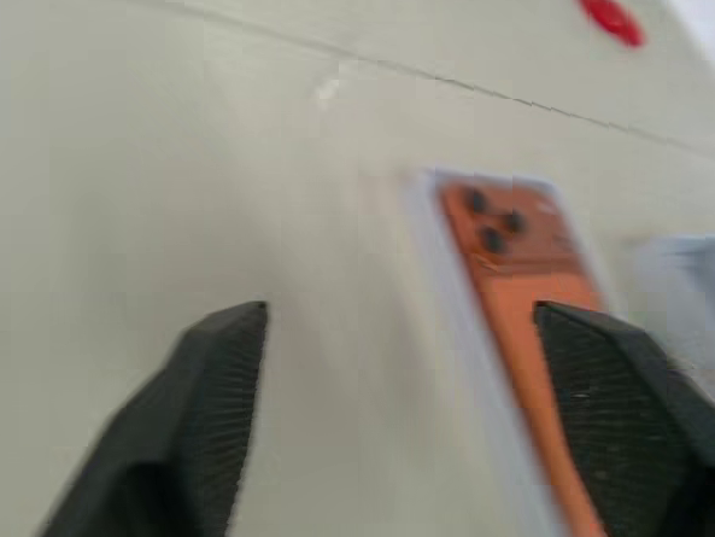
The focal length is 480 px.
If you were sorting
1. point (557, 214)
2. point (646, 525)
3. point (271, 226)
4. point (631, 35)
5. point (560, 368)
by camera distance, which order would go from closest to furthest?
point (646, 525)
point (560, 368)
point (271, 226)
point (557, 214)
point (631, 35)

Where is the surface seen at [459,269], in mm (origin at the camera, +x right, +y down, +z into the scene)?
(43, 1, 199)

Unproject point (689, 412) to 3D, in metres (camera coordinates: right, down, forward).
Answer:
(0.042, 0.018, 0.060)

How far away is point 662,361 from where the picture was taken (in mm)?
68

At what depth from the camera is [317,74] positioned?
0.755 feet

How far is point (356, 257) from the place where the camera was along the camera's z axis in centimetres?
19.0

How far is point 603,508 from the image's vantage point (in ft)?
0.238

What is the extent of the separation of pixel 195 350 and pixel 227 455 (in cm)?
1.7

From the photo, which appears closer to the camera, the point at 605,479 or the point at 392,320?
the point at 605,479

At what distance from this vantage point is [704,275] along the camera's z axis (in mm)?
332

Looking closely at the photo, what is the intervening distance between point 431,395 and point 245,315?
4.16 inches

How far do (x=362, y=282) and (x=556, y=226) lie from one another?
119mm

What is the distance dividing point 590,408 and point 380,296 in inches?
4.50

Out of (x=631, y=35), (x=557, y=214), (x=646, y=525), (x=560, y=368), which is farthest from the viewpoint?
(x=631, y=35)

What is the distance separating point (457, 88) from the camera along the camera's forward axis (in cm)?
28.7

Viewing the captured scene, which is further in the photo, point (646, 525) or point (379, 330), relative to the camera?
point (379, 330)

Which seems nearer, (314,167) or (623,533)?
(623,533)

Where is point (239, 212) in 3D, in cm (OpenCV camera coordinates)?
(-4.3, -2.0, 17.3)

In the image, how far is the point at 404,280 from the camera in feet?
0.643

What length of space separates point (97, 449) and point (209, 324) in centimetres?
2.7

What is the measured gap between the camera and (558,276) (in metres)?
0.223

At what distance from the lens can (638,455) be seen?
0.064 metres
